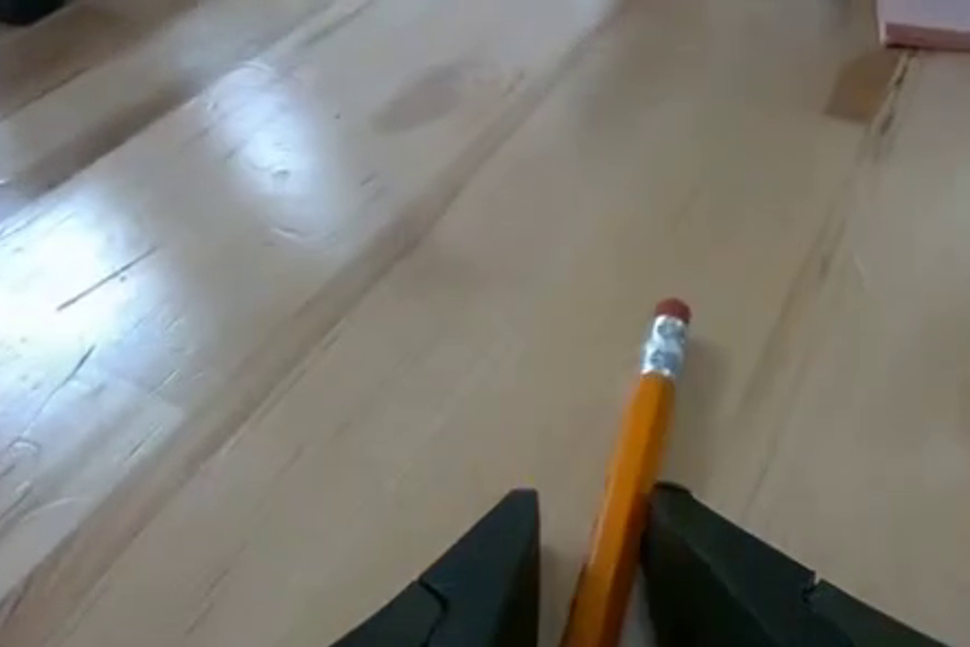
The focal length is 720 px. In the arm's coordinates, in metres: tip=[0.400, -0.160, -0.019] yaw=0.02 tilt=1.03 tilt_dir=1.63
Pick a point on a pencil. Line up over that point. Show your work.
Pencil: pixel (623, 529)
Spot straight below the gripper: (605, 526)
Offset right in the image ≈ 0.002 m
Offset up in the image ≈ -0.005 m
Image right, in the arm's axes = (cos(yaw), sin(yaw)) = (cos(0.02), sin(0.02)) = (1.000, 0.020)
Image up, in the arm's axes = (-sin(yaw), cos(yaw)) = (-0.020, 1.000)
Move = offset right × image right + offset up × image up = 0.002 × (1.000, 0.020) + (-0.005) × (-0.020, 1.000) = (0.002, -0.005) m
New position = tip + move = (0.400, -0.160) + (0.002, -0.005) = (0.402, -0.165) m
Distance to move = √(0.002² + (-0.005)²) = 0.005 m
Lined up already (within 0.02 m)? 0.005 < 0.02, so yes
